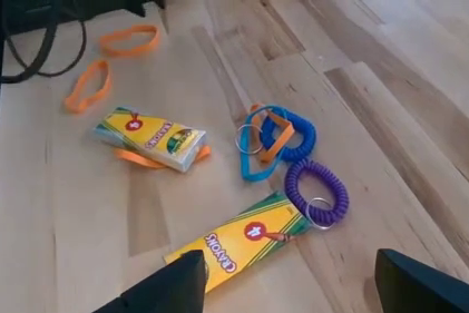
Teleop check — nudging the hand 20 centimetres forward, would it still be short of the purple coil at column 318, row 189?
no

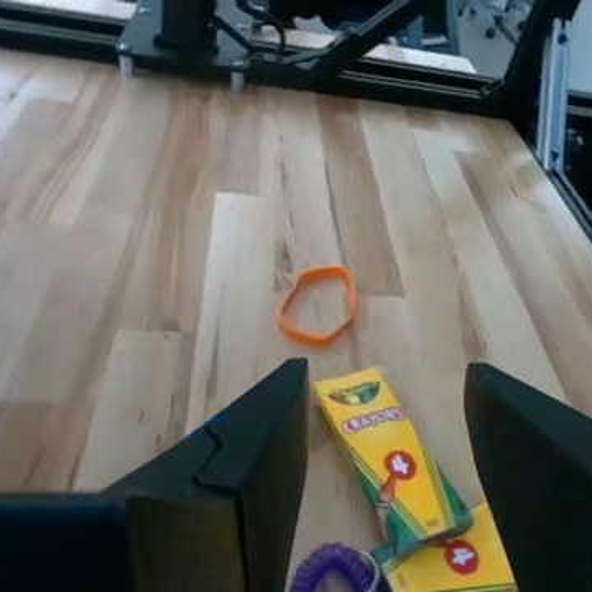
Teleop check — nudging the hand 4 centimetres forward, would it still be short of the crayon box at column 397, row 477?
yes

